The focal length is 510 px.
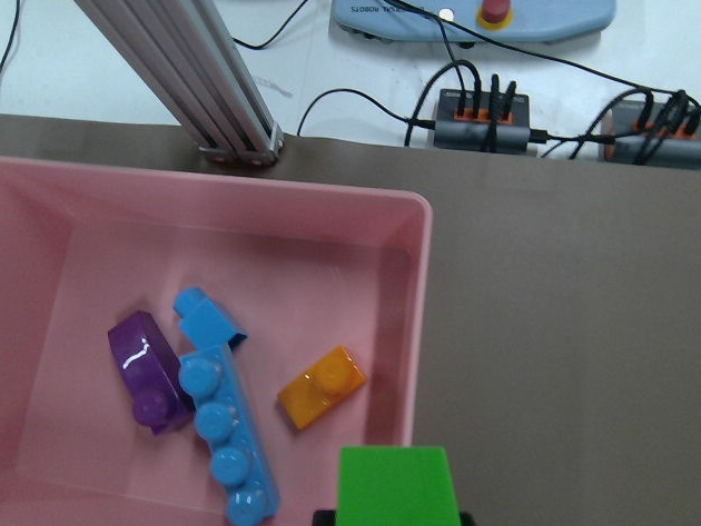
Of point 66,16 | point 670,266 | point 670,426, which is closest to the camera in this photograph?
point 670,426

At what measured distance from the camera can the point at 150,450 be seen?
409mm

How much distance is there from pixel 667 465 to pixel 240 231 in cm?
37.1

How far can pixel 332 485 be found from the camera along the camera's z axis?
0.39m

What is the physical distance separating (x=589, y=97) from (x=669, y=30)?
0.12 meters

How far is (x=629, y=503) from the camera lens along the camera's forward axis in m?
0.36

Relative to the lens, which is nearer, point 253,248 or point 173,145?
point 253,248

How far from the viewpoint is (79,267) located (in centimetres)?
45.1

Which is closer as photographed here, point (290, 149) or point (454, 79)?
point (290, 149)

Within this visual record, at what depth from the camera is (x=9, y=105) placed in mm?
634

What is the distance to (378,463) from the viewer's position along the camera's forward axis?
0.14m

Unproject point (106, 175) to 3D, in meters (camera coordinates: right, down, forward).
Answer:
(-0.172, -0.062, 0.362)

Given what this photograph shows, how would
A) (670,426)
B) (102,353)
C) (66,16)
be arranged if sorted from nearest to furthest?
(670,426) → (102,353) → (66,16)

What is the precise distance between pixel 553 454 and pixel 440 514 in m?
0.29

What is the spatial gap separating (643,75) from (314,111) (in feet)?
1.17

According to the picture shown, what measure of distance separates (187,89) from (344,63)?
0.29 m

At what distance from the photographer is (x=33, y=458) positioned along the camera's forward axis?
416 mm

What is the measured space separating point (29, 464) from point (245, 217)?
26.7 cm

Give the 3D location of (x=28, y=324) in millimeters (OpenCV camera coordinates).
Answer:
(-264, 50, 421)

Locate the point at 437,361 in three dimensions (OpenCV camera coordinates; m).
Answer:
(0.068, 0.077, 0.399)

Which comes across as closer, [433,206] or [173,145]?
[433,206]

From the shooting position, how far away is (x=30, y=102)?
0.63m

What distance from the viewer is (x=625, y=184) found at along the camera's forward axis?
41.7 cm
